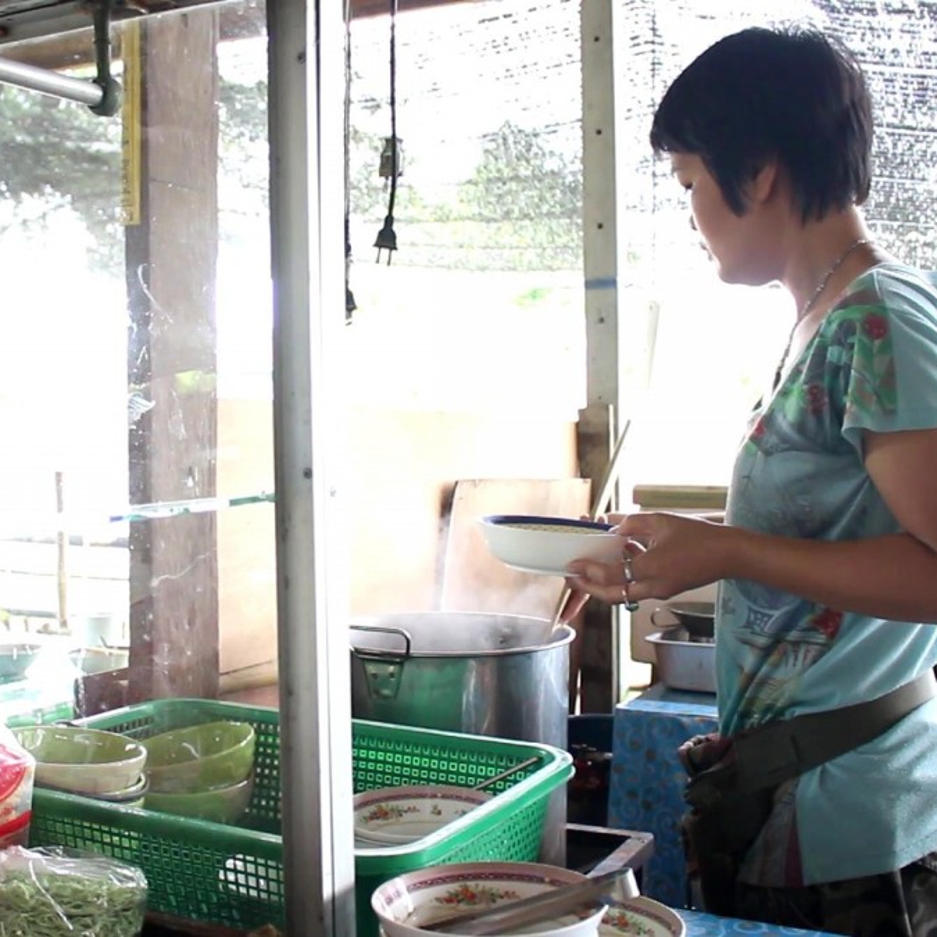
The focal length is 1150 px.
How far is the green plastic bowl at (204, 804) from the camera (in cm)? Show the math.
Edges: (143, 807), (252, 794)
Actual size ~ 12.4 cm
Size in pixels = sqrt((252 - 143)**2 + (807 - 794)**2) = 110 px
Distance from the camera = focal length * actual size / size in pixels = 1150 * 12.4 / 110 = 129.6 cm
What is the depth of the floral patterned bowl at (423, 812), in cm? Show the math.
Edges: (354, 810), (493, 796)
Actual size ~ 16.9 cm
Size in pixels = sqrt((493 - 354)**2 + (810 - 796)**2) = 140 px
Distance from the camera = focal length * actual size / size in pixels = 1150 * 16.9 / 140 = 138.8 cm
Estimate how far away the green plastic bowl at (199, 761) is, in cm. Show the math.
Edges: (146, 763), (255, 751)
Actual size ~ 13.3 cm
Size in pixels = sqrt((255 - 146)**2 + (763 - 751)**2) = 110 px
Distance from the camera = focal length * actual size / size in pixels = 1150 * 13.3 / 110 = 139.0 cm
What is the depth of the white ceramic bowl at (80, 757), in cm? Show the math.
Edges: (13, 734), (147, 752)
Actual size ~ 16.1 cm
Size in pixels = sqrt((147 - 13)**2 + (752 - 734)**2) = 135 px
Distance from the camera = focal length * actual size / size in pixels = 1150 * 16.1 / 135 = 137.1 cm
